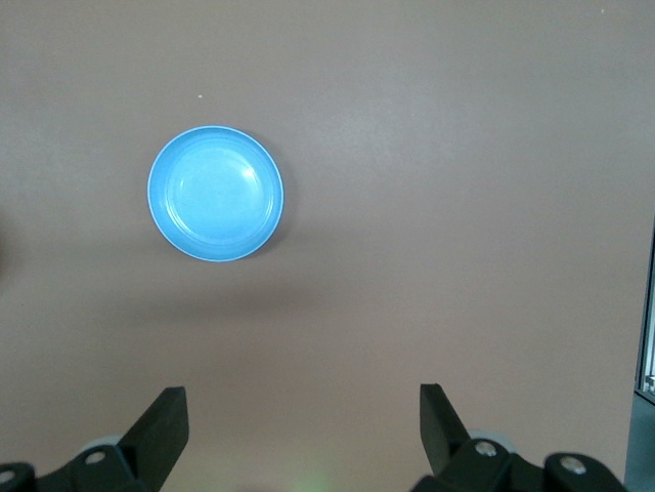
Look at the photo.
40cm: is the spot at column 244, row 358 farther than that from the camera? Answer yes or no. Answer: yes
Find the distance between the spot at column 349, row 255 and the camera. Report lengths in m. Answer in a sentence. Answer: From the viewpoint of this photo, the spot at column 349, row 255 is 0.623m away.
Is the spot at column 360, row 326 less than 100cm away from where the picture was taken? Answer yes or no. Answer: yes
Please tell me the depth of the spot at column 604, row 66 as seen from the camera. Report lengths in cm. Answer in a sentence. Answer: The spot at column 604, row 66 appears at a camera distance of 58.9cm.
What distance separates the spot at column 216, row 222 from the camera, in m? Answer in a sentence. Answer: The distance between the lens and the spot at column 216, row 222 is 0.600m.
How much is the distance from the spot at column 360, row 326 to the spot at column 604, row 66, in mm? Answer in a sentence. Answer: In the real scene, the spot at column 360, row 326 and the spot at column 604, row 66 are separated by 542mm, point to point.
